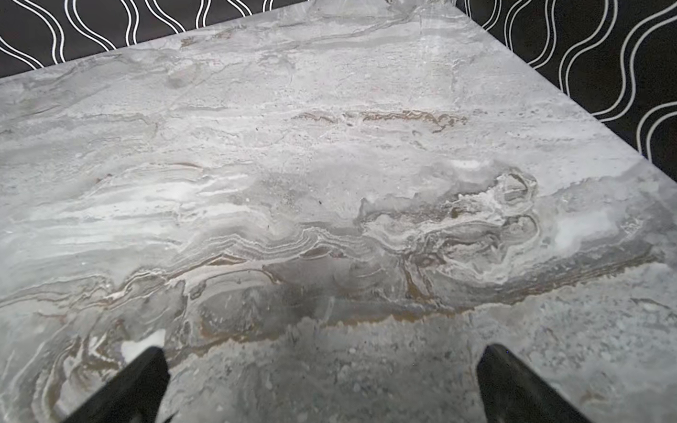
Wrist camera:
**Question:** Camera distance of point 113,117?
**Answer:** ~25.1 cm.

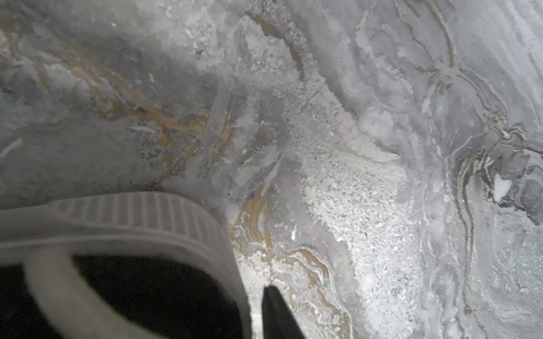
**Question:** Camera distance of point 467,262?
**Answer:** ~23.9 cm.

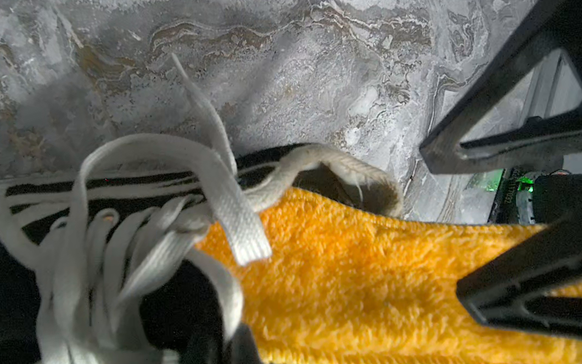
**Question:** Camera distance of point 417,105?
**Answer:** ~33.5 cm.

